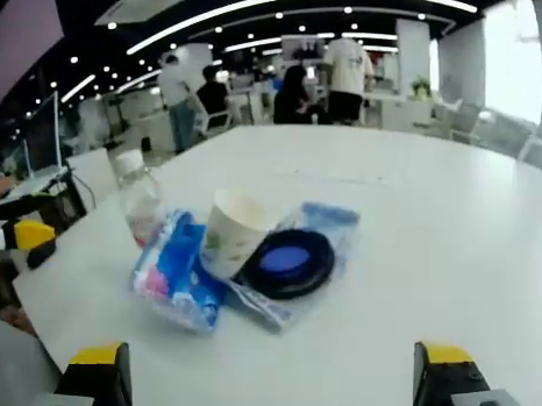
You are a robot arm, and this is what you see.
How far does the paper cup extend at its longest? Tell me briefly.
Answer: Estimated 91 mm.
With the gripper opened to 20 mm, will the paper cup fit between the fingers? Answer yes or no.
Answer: No.
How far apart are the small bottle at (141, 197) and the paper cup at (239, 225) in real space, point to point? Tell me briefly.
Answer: It's about 124 mm.
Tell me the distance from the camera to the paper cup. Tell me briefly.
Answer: 244 mm, roughly.
